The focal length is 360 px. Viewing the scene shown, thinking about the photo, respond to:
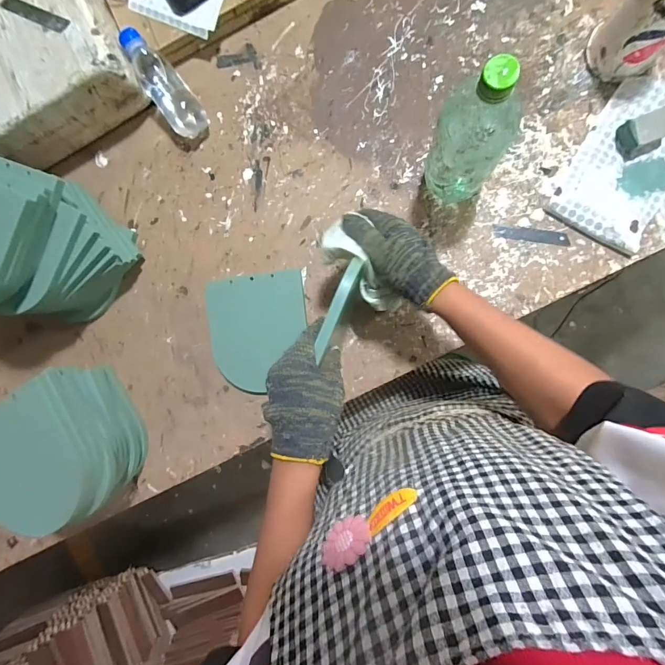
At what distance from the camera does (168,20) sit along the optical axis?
0.517 metres

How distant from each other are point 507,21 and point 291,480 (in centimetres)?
66.2

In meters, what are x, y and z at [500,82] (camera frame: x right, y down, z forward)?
(0.144, -0.214, 0.311)

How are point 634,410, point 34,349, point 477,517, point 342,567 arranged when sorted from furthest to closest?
point 34,349 > point 634,410 > point 342,567 > point 477,517

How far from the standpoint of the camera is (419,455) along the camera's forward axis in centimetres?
30.2

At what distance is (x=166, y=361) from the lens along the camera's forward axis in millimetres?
569

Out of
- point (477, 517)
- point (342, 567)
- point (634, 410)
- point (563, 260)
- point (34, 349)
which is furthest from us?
point (34, 349)

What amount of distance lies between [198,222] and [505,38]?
0.510m

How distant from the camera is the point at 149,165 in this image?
1.855 ft

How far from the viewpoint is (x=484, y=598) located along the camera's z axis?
0.167 m

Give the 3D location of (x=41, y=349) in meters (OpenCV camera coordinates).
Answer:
(-0.487, 0.029, 0.605)

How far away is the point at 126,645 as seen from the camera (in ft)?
4.202

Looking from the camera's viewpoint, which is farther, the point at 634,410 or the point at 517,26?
the point at 517,26

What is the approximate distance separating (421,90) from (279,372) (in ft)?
1.481

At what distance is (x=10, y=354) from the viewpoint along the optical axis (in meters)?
0.616

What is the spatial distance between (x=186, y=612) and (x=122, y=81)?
1.681 meters

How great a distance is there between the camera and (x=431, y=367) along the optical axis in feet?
1.924

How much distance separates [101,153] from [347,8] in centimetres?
43.4

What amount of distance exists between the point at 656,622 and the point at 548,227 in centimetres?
46.7

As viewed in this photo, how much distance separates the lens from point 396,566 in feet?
0.696

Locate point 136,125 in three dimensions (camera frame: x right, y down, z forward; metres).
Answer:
(-0.305, -0.322, 0.563)

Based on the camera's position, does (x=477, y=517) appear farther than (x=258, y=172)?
No

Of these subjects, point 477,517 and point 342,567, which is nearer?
point 477,517
